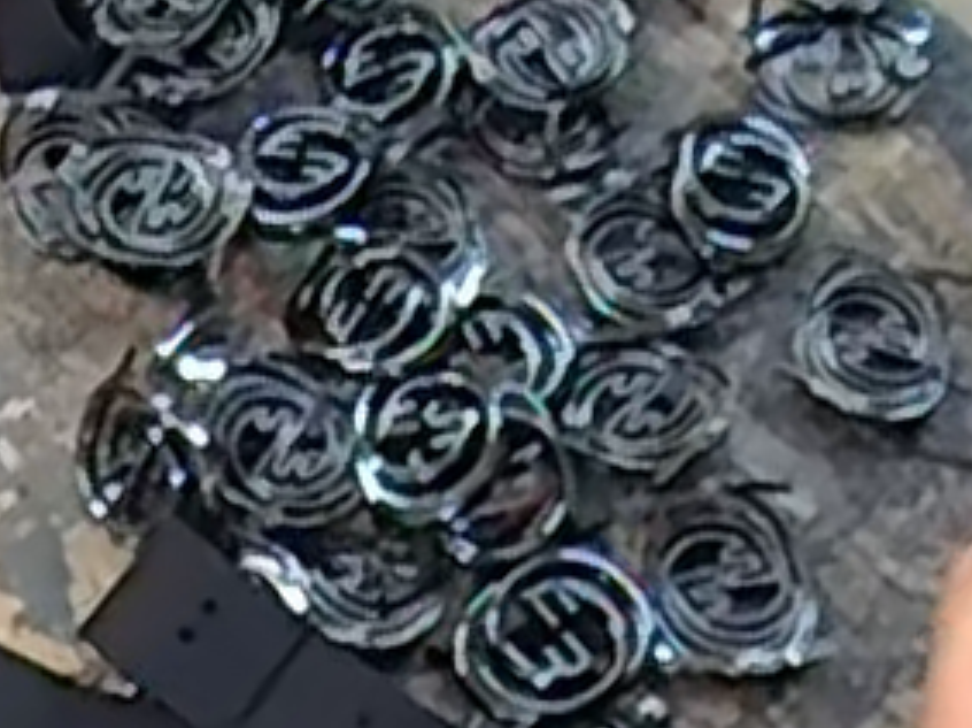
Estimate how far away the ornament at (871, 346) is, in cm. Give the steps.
Opposite edges: (871, 263), (871, 428)
Actual span: about 2.9 cm
Span in the image = 428 - 263 = 165 px
Focal length: about 2180 px
Distance = focal length * actual span / span in the image = 2180 * 2.9 / 165 = 38.3 cm
